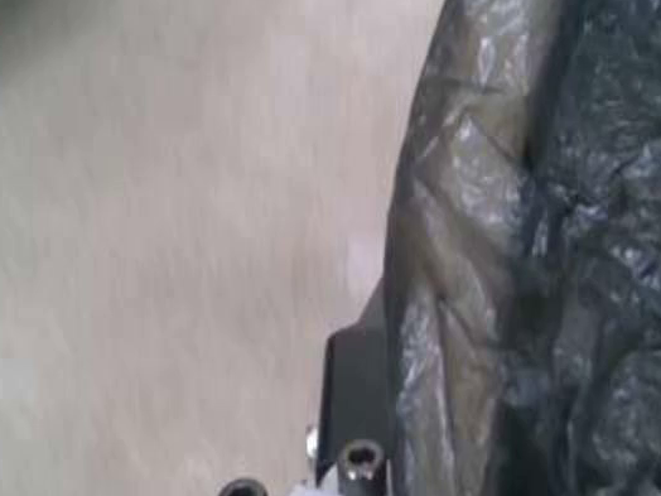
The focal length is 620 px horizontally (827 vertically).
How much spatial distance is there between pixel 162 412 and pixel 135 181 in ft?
0.48

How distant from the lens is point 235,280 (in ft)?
1.58

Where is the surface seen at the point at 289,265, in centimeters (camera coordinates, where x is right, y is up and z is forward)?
(-3.2, -1.1, 48.9)

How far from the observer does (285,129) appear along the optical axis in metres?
0.53

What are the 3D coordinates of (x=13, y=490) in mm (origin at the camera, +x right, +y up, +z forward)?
(-205, -118, 404)

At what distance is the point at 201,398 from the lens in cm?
44.3

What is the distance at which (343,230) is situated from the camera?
19.66 inches

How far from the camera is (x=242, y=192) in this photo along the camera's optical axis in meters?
0.51

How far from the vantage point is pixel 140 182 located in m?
0.50

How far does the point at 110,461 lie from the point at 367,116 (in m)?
0.29

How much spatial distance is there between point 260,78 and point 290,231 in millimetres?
114

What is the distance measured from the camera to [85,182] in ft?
1.62

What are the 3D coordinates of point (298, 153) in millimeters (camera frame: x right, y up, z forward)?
(-26, 58, 527)

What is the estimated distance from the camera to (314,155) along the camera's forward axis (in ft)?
1.72

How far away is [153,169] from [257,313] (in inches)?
4.90

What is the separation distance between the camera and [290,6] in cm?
58.2

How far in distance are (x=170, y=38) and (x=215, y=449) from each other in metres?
0.27

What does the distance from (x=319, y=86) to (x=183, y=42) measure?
12.1 centimetres
